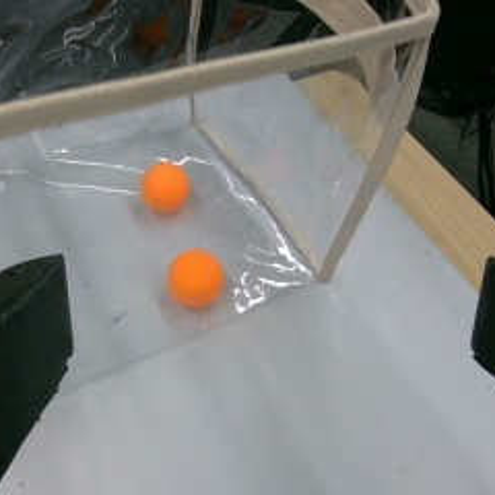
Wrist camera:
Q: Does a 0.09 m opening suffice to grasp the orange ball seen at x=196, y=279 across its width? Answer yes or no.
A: Yes
